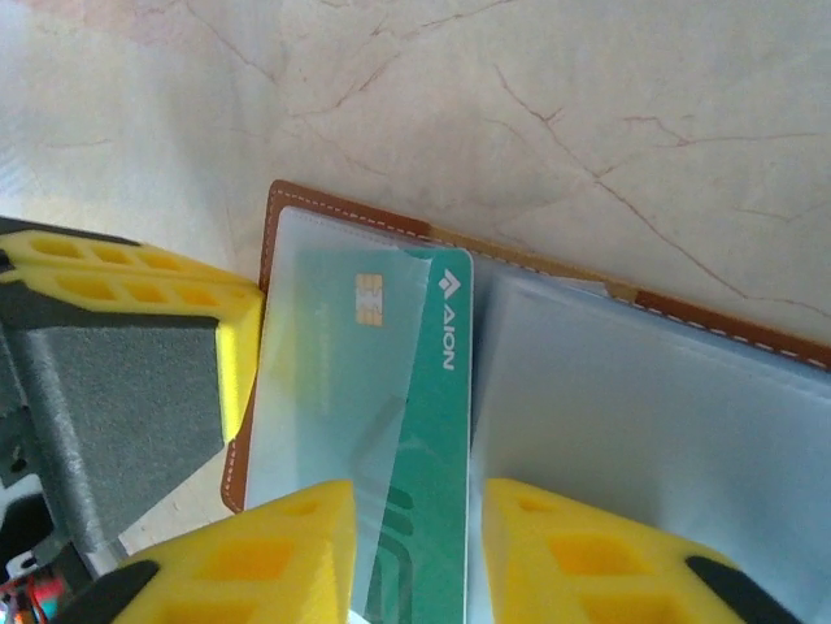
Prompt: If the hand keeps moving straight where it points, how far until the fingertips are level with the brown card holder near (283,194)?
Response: approximately 74mm

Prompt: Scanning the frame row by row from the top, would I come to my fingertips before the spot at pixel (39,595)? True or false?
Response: true

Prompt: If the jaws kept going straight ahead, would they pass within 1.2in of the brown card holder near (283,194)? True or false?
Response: false

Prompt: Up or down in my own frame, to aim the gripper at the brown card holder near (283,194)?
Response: up

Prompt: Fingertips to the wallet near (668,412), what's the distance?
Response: approximately 46mm

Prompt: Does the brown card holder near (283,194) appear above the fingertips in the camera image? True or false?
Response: true

